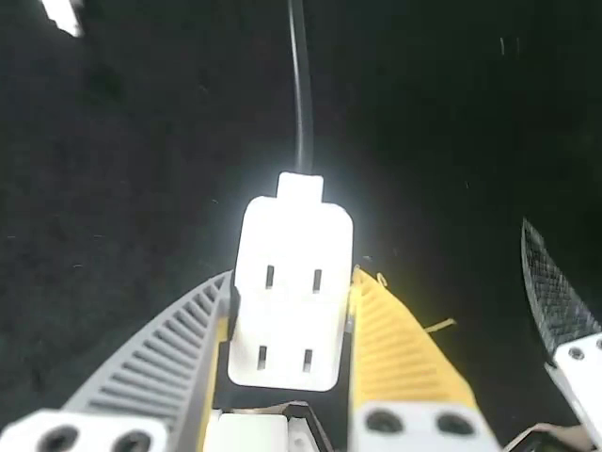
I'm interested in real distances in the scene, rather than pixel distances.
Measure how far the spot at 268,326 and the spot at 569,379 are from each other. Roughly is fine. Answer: I get 12 cm.
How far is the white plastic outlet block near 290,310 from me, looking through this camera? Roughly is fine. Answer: It's 12 cm away.
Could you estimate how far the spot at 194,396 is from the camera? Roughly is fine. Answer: Estimated at 8 cm.
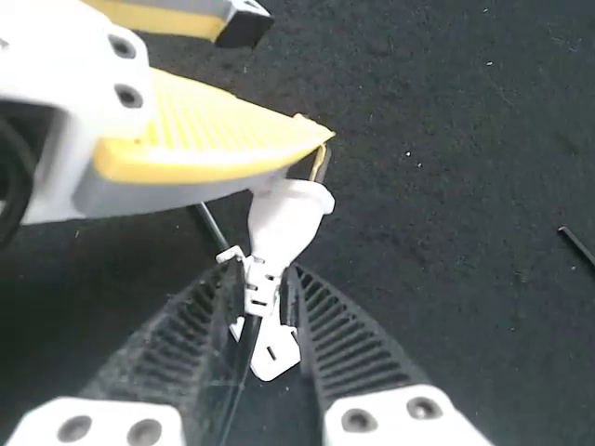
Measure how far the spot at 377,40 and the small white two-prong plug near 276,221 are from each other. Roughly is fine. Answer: I get 17 cm.
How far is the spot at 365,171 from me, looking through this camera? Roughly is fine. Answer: It's 22 cm away.
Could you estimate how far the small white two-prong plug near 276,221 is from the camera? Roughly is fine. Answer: Estimated at 12 cm.
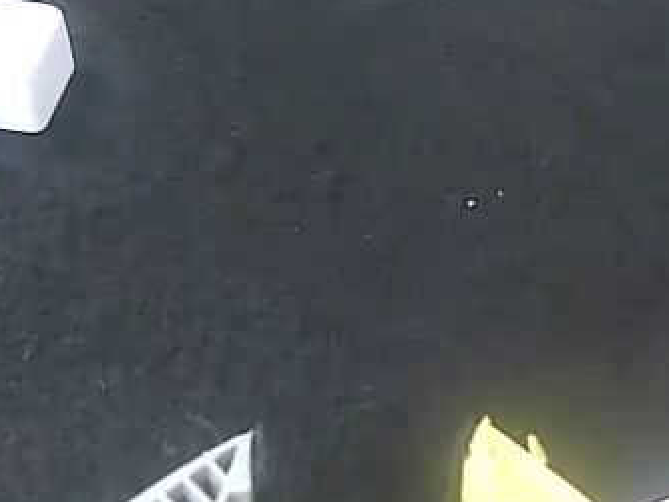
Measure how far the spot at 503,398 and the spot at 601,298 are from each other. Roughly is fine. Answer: I get 4 cm.
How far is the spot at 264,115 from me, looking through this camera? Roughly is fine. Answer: It's 25 cm away.
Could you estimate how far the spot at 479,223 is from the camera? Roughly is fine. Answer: Estimated at 23 cm.
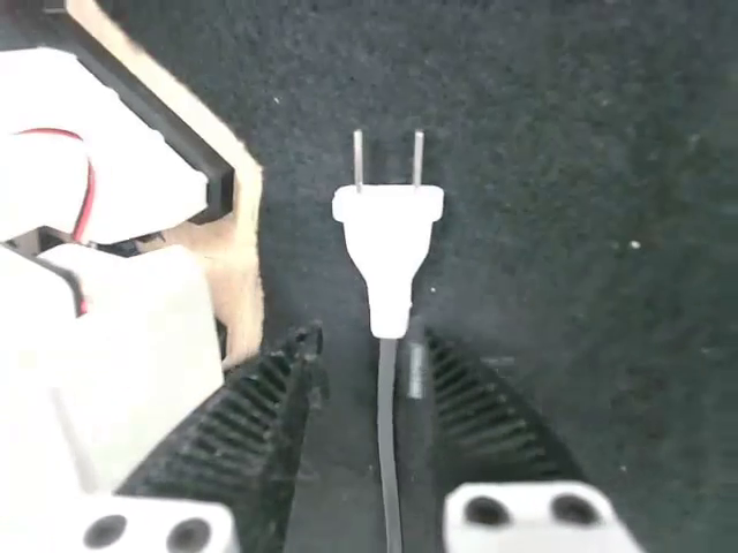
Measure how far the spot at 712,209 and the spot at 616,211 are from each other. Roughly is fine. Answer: I get 2 cm.
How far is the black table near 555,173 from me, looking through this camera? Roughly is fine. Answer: It's 11 cm away.
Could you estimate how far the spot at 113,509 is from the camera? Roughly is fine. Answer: Estimated at 7 cm.
